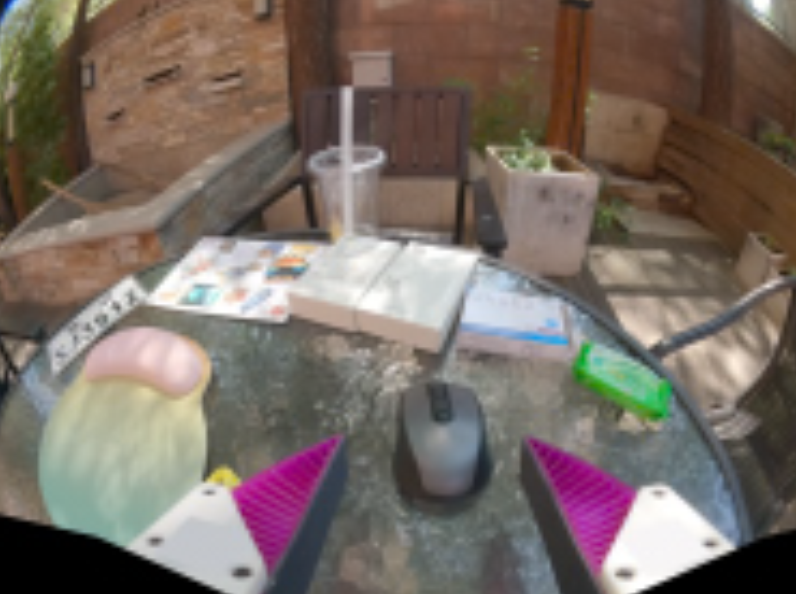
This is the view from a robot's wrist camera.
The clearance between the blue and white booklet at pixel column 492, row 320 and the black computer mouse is 6 centimetres.
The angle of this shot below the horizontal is 38 degrees.
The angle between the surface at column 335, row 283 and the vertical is 88 degrees.
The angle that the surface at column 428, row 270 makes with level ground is 2 degrees.
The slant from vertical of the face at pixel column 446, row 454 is 75 degrees.
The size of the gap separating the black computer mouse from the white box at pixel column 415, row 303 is 6 centimetres.
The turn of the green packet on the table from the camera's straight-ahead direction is 46 degrees.
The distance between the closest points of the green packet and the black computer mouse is 9 centimetres.
